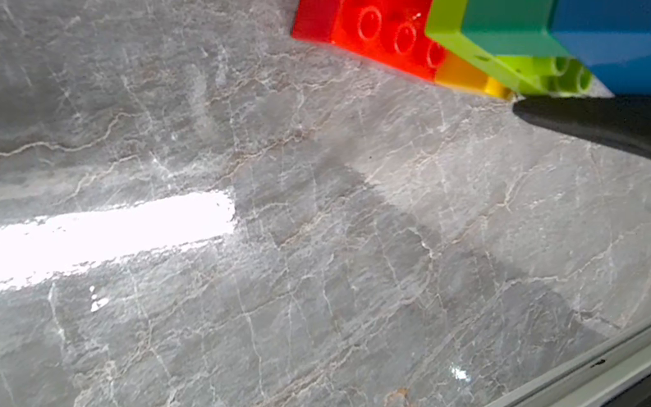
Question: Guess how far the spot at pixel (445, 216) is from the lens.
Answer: Approximately 25.4 cm.

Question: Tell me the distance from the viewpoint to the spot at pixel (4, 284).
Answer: It's about 13.0 cm away.

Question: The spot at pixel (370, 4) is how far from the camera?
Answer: Somewhere near 16.0 cm.

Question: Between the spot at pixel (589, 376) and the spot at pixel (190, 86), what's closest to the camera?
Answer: The spot at pixel (190, 86), it seems.

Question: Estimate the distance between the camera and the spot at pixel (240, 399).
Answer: I'd estimate 20.2 cm.

